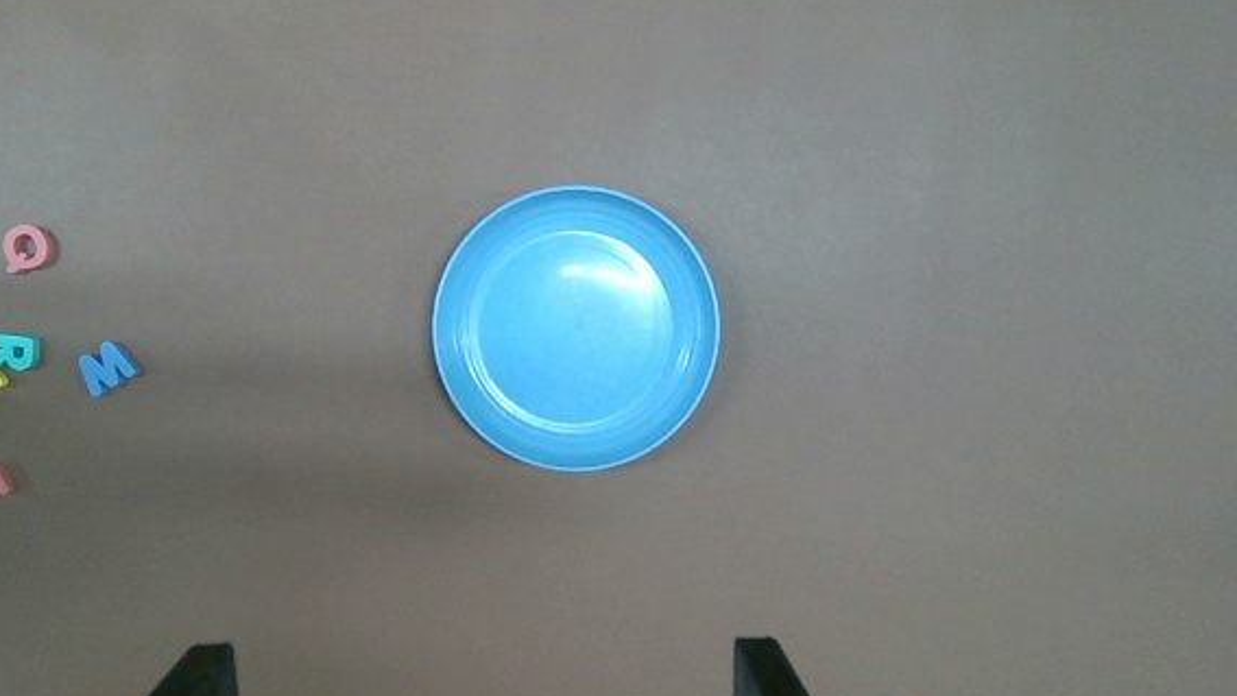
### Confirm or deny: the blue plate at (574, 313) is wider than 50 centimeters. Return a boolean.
false

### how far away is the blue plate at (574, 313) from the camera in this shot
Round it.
~60 centimeters

